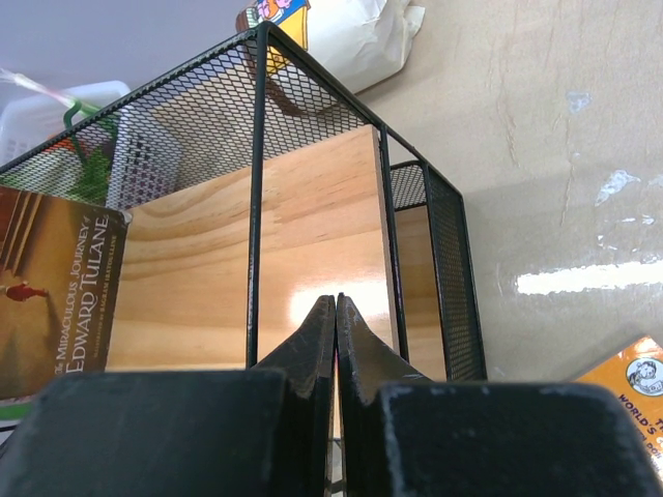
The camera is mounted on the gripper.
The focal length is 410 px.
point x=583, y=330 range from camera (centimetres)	29
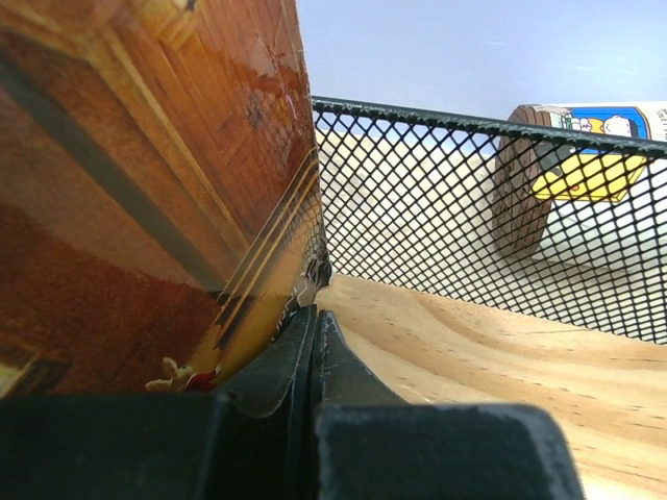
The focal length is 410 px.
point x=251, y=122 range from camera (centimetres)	9
